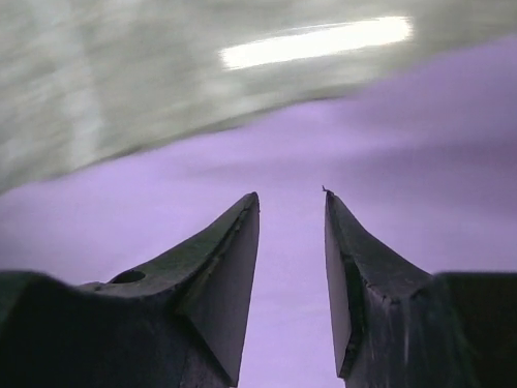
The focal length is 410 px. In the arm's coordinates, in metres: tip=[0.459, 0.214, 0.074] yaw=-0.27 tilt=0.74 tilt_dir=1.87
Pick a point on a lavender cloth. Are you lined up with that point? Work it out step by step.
Lavender cloth: pixel (481, 160)
Where the gripper would land, going straight down: (345, 164)
Error right in the picture: about 0.060 m
Error up in the picture: about 0.009 m
Picture right, in the arm's axes = (cos(yaw), sin(yaw)) = (cos(-0.27), sin(-0.27)) = (0.964, -0.267)
Picture up, in the arm's axes = (-sin(yaw), cos(yaw)) = (0.267, 0.964)
Move = error right * picture right + error up * picture up = 0.060 * (0.964, -0.267) + 0.009 * (0.267, 0.964) = (0.060, -0.007) m
Goal = tip + move = (0.459, 0.214) + (0.060, -0.007) = (0.519, 0.207) m
Distance to move = sqrt(0.060^2 + (-0.007)^2) = 0.060 m
Lined up (within 0.02 m)? 0.060 >= 0.02, so no
